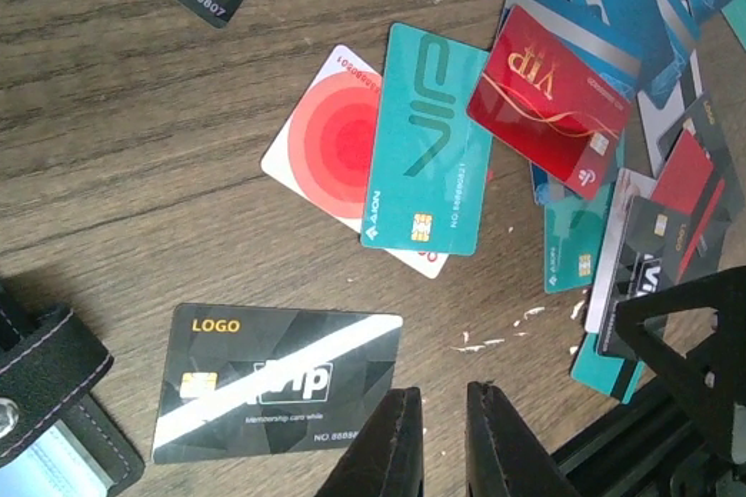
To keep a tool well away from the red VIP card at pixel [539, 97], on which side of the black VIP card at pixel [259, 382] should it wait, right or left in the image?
left

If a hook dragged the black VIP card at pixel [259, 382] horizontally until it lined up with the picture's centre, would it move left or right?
right

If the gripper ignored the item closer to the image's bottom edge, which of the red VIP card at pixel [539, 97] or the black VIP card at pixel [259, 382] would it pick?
the red VIP card

